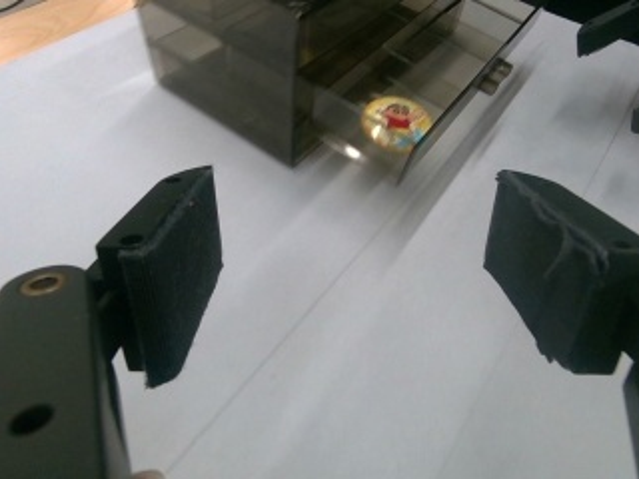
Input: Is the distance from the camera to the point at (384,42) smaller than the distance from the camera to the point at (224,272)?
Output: no
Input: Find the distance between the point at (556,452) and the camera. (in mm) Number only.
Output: 195
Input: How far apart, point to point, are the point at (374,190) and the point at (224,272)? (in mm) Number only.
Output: 108
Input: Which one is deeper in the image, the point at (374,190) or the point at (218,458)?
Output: point at (374,190)
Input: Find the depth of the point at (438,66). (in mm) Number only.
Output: 353
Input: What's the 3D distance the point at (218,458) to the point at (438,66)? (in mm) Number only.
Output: 322
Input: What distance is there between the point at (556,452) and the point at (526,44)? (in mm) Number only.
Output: 355
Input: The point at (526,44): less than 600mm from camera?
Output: yes
